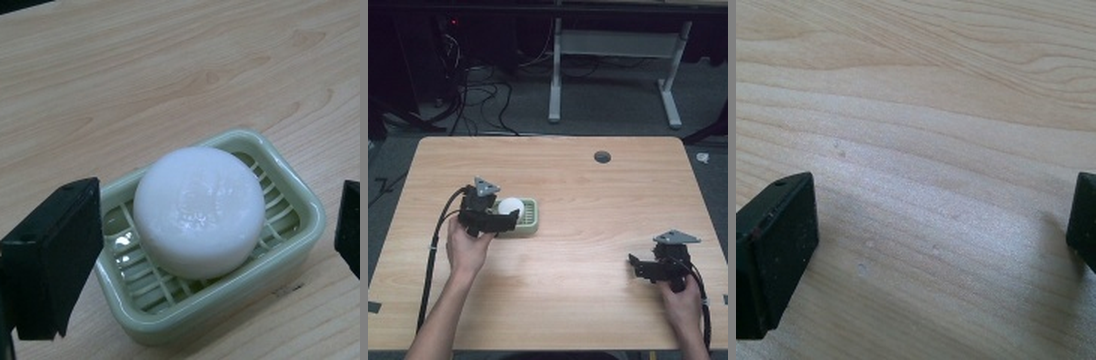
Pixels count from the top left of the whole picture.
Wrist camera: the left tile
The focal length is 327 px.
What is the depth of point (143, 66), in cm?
28.2
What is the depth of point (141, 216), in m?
0.154
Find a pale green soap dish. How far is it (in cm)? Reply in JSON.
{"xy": [297, 225], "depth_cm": 18.5}
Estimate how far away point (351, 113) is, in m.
0.254
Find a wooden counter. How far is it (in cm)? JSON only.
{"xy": [20, 113], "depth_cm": 25.4}
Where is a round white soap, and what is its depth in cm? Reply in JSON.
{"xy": [200, 209], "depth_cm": 15.2}
